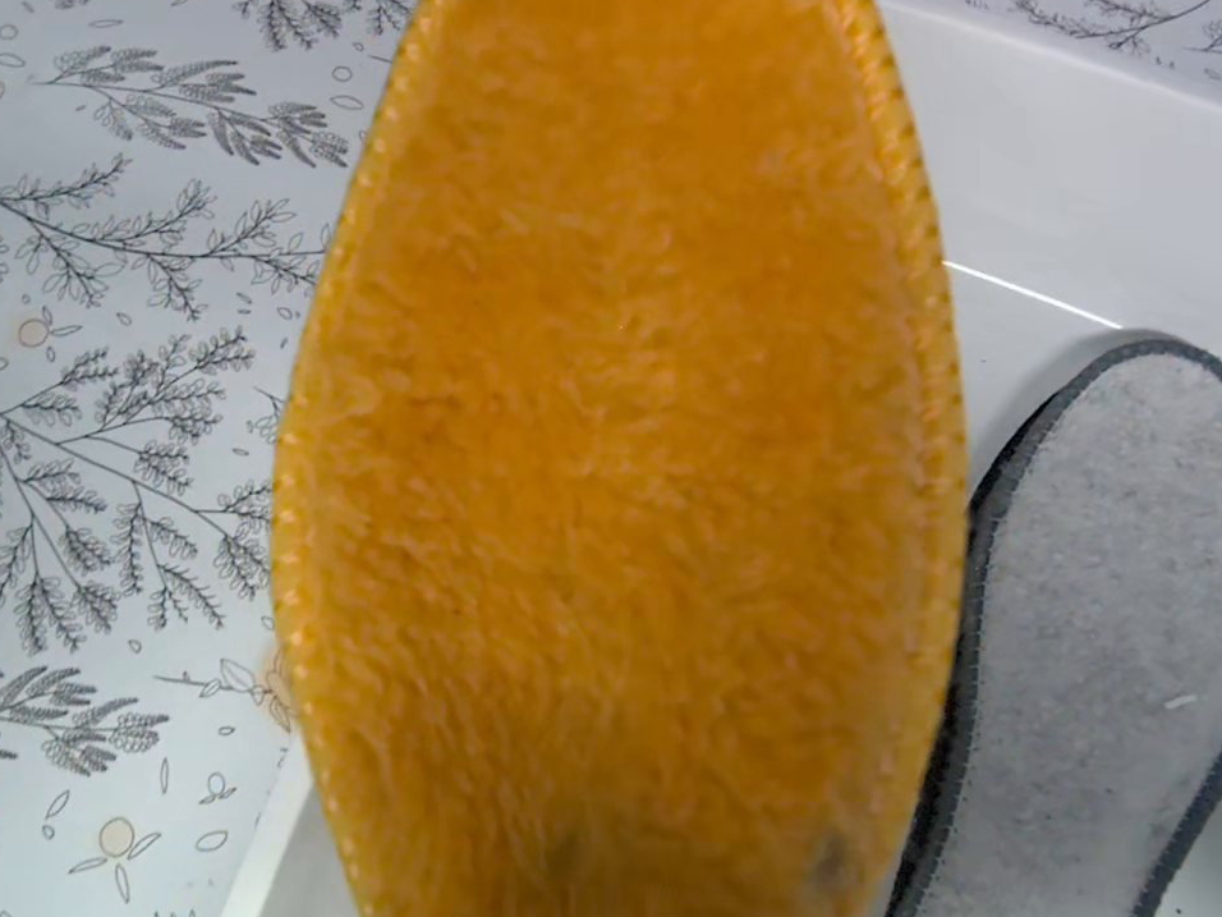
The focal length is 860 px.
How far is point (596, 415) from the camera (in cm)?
9.6
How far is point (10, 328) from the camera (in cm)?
27.0
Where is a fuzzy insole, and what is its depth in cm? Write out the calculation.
Location: (614, 444)
Edge pixels: (271, 564), (961, 564)
Size in the image = 961 - 271 = 690 px
Actual size ~ 7.3 cm
Distance from the camera = focal length * actual size / size in the image = 860 * 7.3 / 690 = 9.1 cm
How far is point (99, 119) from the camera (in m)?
0.290
